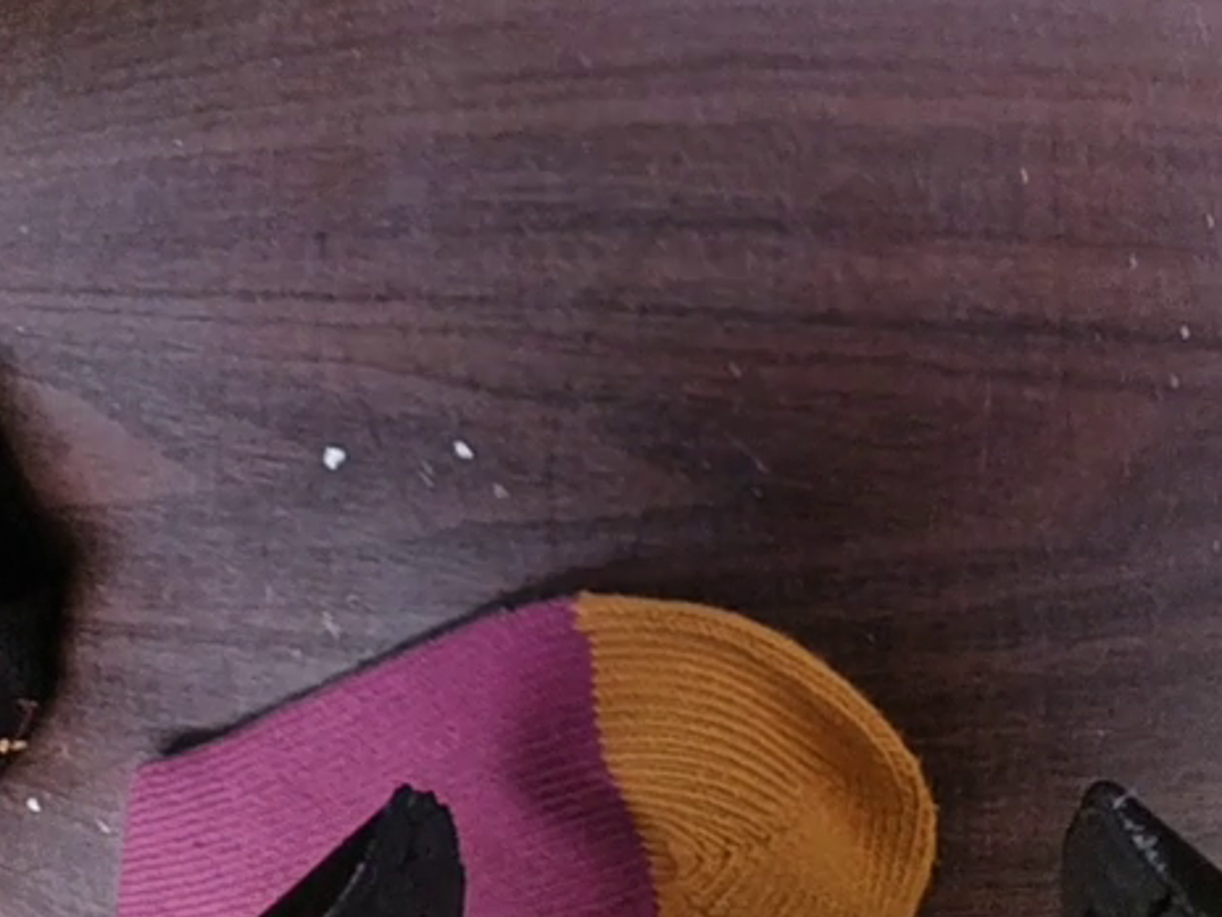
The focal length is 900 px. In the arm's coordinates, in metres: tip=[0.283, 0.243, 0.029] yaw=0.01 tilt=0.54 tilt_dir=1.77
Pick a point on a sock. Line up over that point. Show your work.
Sock: at (696, 820)
Where the gripper would land: (772, 795)
Error right in the image ≈ -0.010 m
Error up in the image ≈ -0.004 m
Image right, in the arm's axes = (cos(yaw), sin(yaw)) = (cos(0.01), sin(0.01)) = (1.000, 0.010)
Image up, in the arm's axes = (-sin(yaw), cos(yaw)) = (-0.010, 1.000)
Move = error right * image right + error up * image up = -0.010 * (1.000, 0.010) + (-0.004) * (-0.010, 1.000) = (-0.010, -0.004) m
Target = tip + move = (0.283, 0.243) + (-0.010, -0.004) = (0.273, 0.239) m
Length of the move = sqrt((-0.010)^2 + (-0.004)^2) = 0.011 m
Lined up before the move (within 0.02 m)? 0.011 < 0.02, so yes
